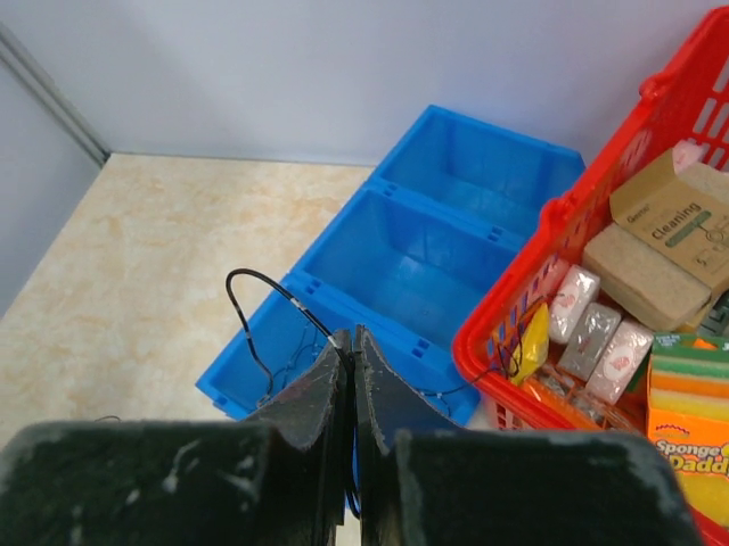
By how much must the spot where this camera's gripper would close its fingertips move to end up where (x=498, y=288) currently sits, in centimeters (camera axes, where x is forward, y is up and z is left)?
(15.3, 1.2, -9.4)

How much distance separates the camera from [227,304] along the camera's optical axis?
0.623 m

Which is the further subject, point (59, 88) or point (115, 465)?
point (59, 88)

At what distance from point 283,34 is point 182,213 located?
0.326 metres

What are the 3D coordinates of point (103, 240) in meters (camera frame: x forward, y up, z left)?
(0.724, 0.059, 0.427)

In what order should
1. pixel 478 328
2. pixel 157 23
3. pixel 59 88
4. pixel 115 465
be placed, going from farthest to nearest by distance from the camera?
pixel 59 88 > pixel 157 23 > pixel 478 328 > pixel 115 465

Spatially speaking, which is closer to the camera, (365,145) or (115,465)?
(115,465)

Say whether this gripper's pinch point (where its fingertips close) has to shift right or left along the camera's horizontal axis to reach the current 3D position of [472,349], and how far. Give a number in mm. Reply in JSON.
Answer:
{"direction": "right", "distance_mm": 73}

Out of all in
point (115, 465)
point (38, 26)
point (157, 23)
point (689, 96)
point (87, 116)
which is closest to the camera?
point (115, 465)

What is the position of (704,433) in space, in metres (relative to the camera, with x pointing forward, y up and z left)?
(0.339, -0.121, -0.262)

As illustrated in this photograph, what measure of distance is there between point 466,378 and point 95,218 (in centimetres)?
72.0

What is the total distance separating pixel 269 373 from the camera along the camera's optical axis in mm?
511

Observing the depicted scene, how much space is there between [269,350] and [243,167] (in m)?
0.384

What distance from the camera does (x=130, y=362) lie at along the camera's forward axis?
600 mm

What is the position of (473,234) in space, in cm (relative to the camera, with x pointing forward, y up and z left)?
(48.7, 4.6, -11.9)

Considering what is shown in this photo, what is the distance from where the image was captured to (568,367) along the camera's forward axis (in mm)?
409

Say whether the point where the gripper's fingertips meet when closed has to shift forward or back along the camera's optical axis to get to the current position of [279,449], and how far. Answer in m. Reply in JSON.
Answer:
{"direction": "back", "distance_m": 0.115}

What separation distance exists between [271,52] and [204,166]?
0.266 metres

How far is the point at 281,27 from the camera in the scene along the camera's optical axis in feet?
1.820

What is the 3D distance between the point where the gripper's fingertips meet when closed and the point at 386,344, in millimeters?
299

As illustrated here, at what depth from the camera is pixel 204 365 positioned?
1.904ft

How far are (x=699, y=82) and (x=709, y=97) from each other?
0.034m

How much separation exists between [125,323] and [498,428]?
0.519 metres

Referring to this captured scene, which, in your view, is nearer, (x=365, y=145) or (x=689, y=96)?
(x=689, y=96)

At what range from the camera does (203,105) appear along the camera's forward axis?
69.8cm

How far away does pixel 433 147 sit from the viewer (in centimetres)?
61.7

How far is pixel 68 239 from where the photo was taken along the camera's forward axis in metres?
0.738
